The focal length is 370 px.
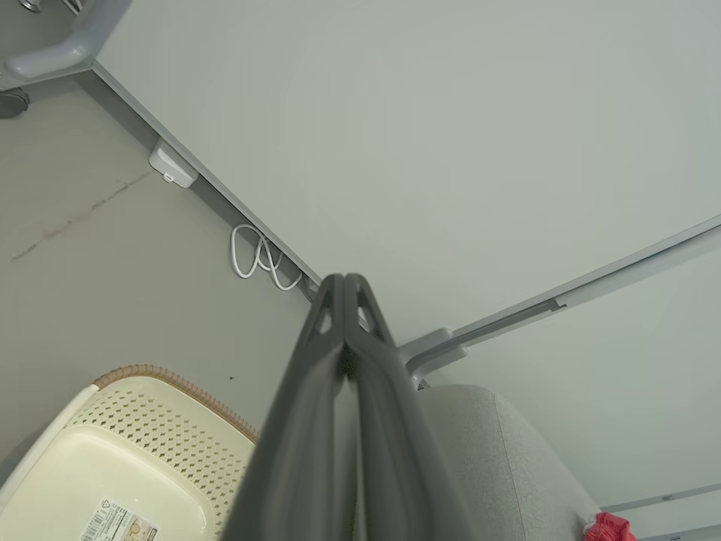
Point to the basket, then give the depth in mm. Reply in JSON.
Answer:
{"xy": [175, 442], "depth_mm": 455}

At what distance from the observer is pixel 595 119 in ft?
1.99

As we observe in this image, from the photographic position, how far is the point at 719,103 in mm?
568

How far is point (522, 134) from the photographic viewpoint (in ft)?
2.08

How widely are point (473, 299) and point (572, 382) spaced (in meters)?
0.41

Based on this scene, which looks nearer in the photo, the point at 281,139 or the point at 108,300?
the point at 108,300

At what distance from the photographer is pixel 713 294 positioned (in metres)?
0.78

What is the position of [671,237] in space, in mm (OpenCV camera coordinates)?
(622, -65, 725)

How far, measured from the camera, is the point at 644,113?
0.59 m

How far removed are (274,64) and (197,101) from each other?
0.16 metres

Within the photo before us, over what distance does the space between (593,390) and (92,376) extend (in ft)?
3.74

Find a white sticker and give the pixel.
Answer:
(125,525)

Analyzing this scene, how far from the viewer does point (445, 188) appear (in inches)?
27.81

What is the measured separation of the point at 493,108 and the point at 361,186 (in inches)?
10.59

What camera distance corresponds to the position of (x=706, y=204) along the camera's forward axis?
26.58 inches

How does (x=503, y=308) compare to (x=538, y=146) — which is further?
(x=503, y=308)

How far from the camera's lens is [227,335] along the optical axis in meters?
0.67

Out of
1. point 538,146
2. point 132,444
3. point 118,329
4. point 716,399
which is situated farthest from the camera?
point 716,399

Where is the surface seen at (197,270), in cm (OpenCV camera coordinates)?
(-30.9, -0.1, 68.9)
